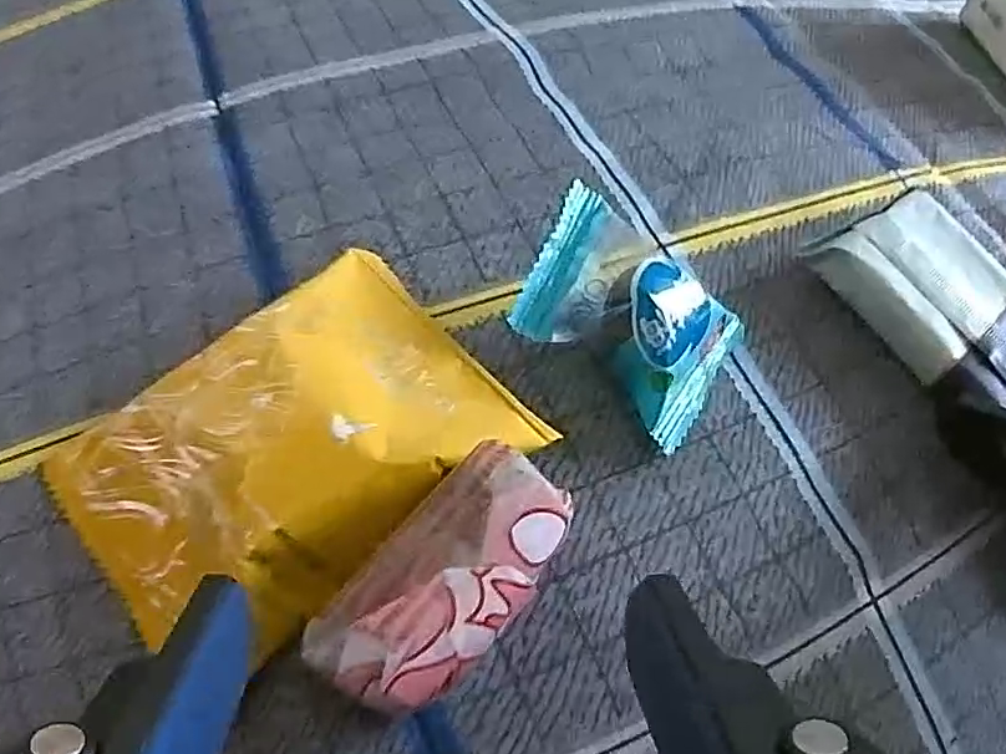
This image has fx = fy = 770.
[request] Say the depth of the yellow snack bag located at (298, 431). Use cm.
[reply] Around 15.1 centimetres.
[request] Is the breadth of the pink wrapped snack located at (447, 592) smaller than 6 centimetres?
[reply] Yes.
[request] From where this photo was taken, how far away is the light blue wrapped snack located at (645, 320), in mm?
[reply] About 160 millimetres.
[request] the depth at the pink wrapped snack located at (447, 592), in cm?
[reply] I'd say 12.2 centimetres.
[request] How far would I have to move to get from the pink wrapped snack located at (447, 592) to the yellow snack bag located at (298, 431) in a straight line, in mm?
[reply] Looks like 48 millimetres.
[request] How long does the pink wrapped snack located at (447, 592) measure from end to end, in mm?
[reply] close to 50 millimetres
